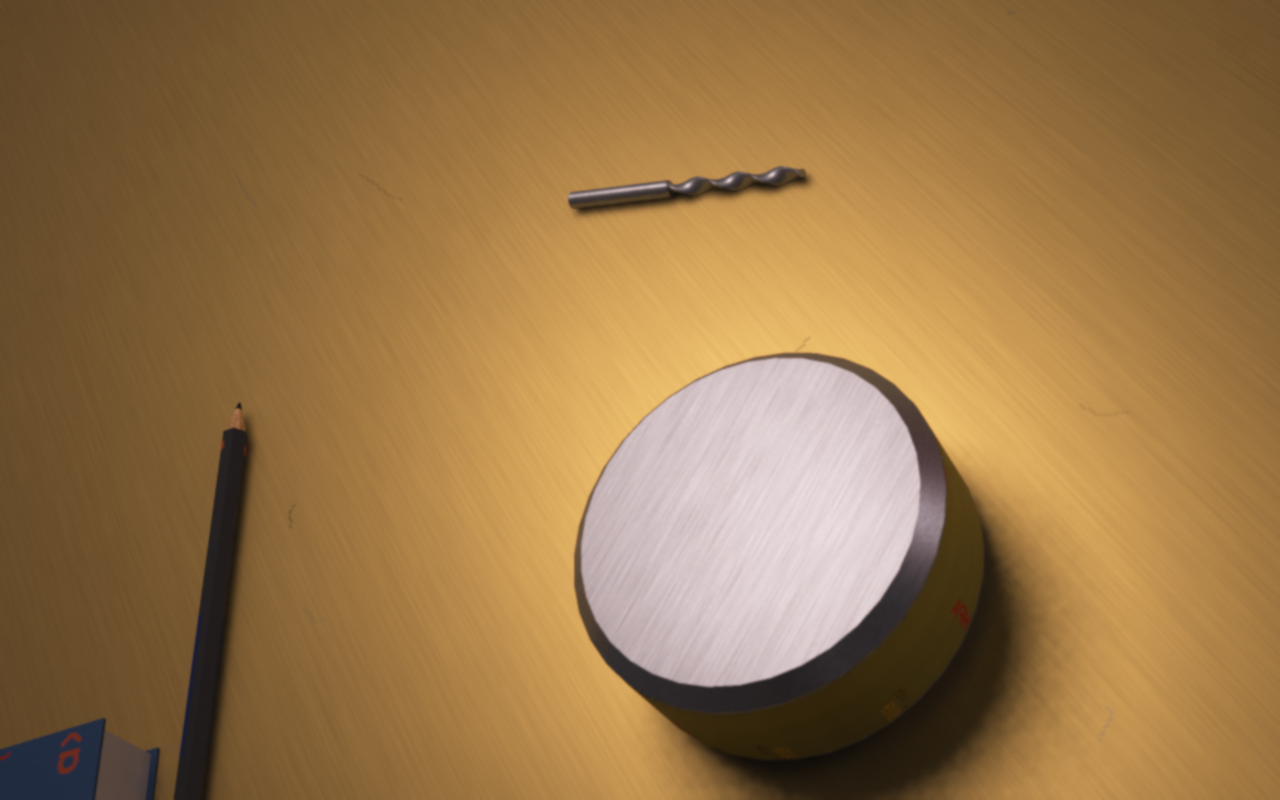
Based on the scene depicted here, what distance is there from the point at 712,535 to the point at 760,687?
0.122ft

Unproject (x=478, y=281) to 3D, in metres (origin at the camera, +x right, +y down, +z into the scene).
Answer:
(-0.046, -0.034, 0.481)

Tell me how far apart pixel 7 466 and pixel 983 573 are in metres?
0.33

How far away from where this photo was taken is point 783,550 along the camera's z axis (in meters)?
0.34

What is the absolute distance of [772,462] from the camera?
0.36 m

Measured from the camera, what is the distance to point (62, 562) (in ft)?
1.64

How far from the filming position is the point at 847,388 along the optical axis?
0.36 m

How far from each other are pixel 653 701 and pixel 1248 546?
12.4cm

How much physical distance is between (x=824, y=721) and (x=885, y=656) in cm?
2.0

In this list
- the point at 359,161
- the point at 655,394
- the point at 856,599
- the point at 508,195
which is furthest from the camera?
the point at 359,161

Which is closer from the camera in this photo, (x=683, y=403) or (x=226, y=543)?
(x=683, y=403)

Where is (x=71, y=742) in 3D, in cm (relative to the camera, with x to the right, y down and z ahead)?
(-14.4, 8.7, 42.6)

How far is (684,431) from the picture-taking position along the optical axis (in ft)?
1.22

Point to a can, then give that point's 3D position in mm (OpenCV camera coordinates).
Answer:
(780,557), at (29, 32, 344)

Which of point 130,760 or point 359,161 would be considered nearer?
point 130,760

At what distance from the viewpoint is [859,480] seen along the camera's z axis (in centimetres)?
34.5

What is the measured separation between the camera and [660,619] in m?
0.35

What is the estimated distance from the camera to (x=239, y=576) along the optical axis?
462mm
